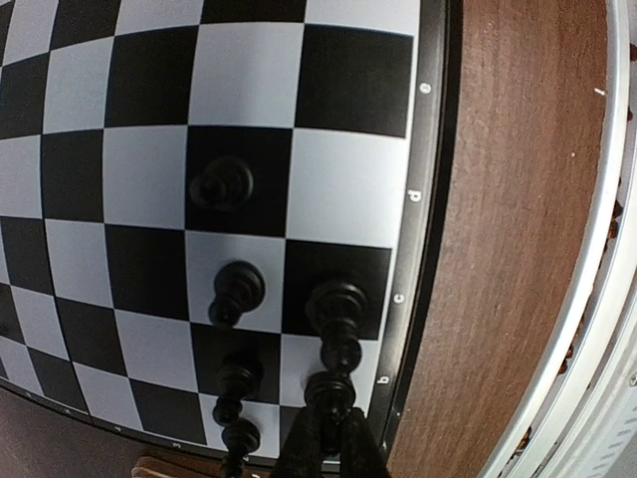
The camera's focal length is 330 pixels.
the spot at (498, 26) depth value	4 in
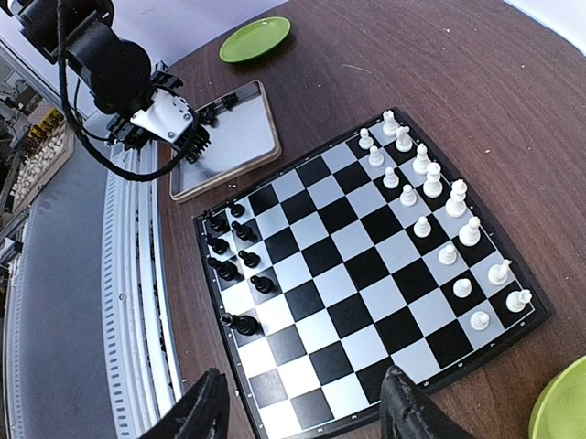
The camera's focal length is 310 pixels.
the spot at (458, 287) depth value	9 in
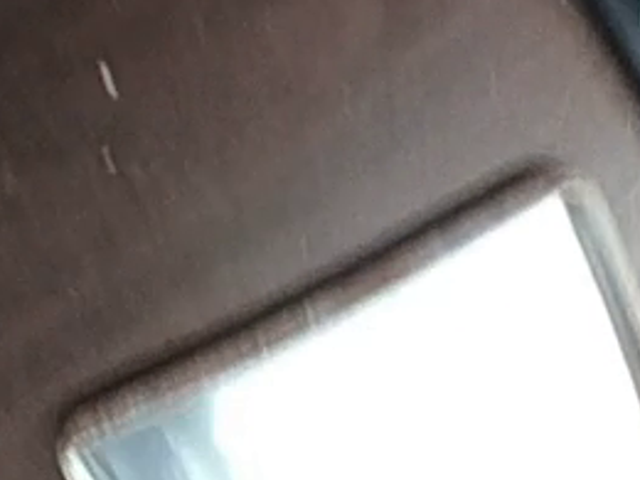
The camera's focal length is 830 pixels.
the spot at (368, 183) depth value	9 in
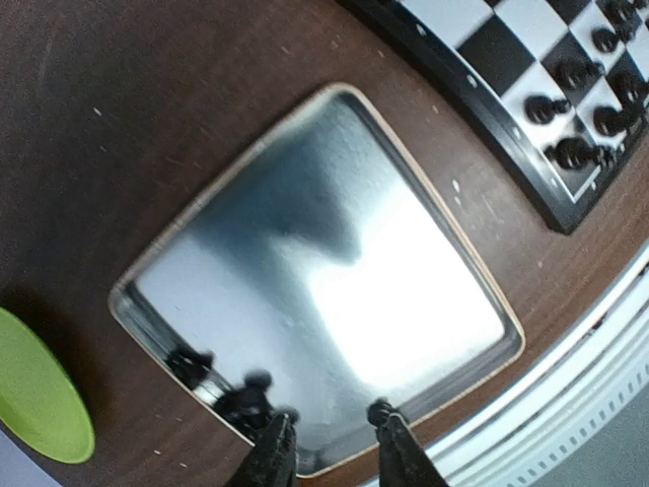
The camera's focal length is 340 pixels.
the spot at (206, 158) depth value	6 in
